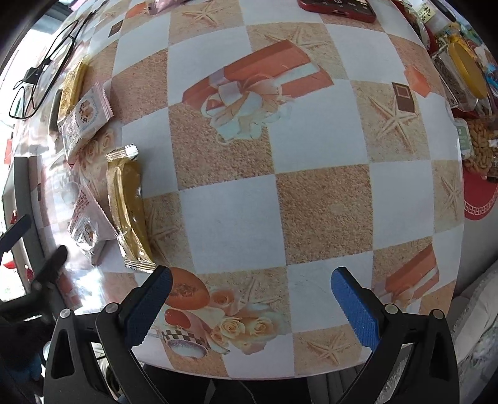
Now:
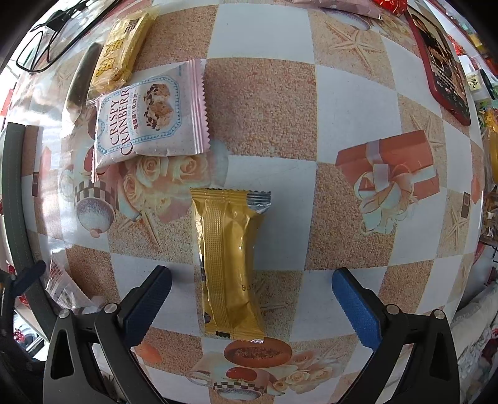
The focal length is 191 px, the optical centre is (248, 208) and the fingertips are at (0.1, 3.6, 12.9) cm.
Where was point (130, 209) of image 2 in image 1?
[85, 180]
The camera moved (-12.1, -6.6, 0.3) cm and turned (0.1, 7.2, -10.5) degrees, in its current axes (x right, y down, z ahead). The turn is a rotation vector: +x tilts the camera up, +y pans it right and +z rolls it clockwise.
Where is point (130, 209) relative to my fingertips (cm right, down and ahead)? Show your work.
Match in image 1: (85, 180)
Lens distortion: too large to triangulate
Depth by eye: about 11.5 cm
Right of the camera: about -8.2 cm
Down from the camera: about 0.0 cm
Offset = (right, down, depth) - fingertips = (-8.2, 0.0, 11.5) - (0.1, 3.6, 12.9) = (-8.3, -3.6, -1.4) cm
Between the fingers? no
